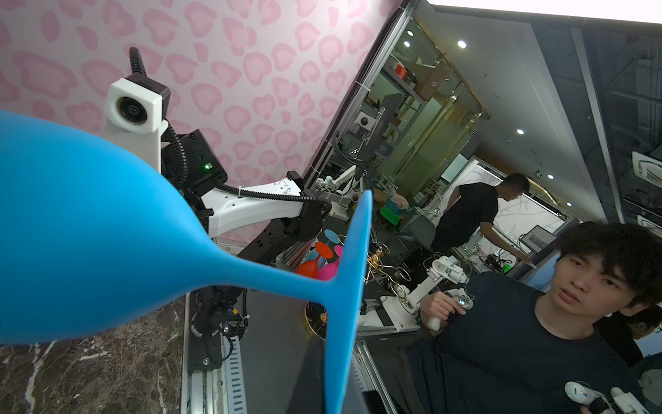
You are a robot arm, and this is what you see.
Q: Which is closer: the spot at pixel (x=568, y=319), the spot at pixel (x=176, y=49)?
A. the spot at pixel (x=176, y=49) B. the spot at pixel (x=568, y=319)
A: A.
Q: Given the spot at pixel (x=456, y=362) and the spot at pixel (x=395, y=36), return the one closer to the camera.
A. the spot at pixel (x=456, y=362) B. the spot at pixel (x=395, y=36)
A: B.
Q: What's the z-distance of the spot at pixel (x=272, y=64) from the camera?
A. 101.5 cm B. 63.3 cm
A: B.
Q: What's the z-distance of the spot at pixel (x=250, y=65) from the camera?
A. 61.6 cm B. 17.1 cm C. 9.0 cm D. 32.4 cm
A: A.
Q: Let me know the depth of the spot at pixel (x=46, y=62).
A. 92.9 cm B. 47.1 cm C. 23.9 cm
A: B.
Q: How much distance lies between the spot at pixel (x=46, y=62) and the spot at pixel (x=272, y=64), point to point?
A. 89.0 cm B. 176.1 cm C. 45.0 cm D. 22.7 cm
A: C.
